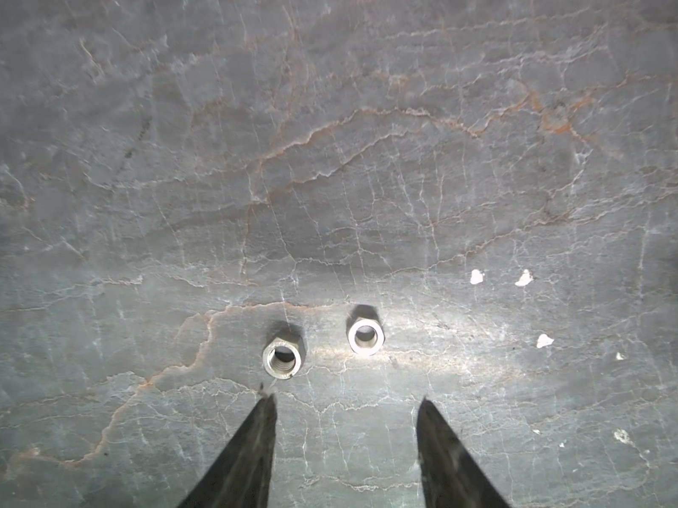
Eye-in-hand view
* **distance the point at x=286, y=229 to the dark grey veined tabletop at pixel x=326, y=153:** 5 cm
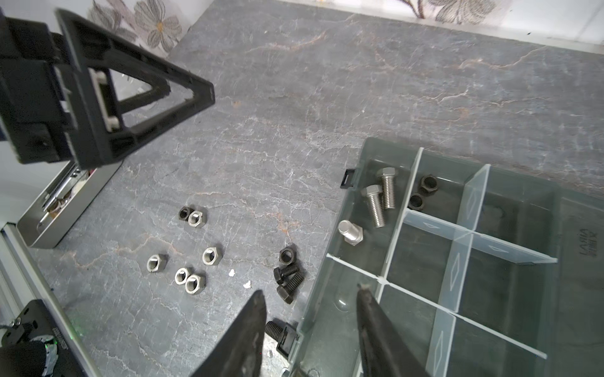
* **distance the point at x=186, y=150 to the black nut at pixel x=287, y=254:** 28 cm
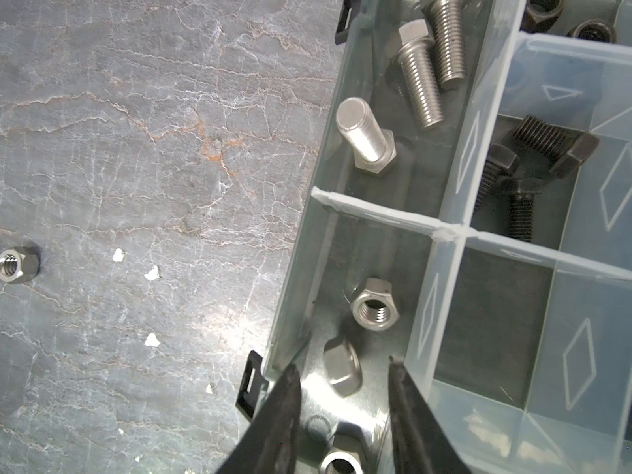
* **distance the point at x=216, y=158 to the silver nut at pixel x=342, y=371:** 15 cm
